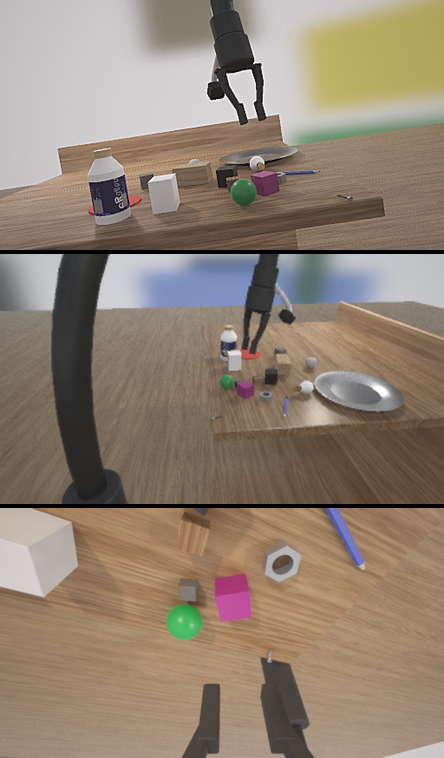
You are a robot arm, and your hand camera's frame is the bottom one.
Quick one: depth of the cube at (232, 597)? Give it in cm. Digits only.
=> 19.3
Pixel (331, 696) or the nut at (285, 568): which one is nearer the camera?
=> nut at (285, 568)
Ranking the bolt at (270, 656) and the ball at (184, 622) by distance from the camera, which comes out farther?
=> bolt
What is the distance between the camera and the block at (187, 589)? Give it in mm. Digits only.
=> 203
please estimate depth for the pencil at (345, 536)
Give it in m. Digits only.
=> 0.180
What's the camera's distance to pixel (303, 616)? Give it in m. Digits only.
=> 0.258
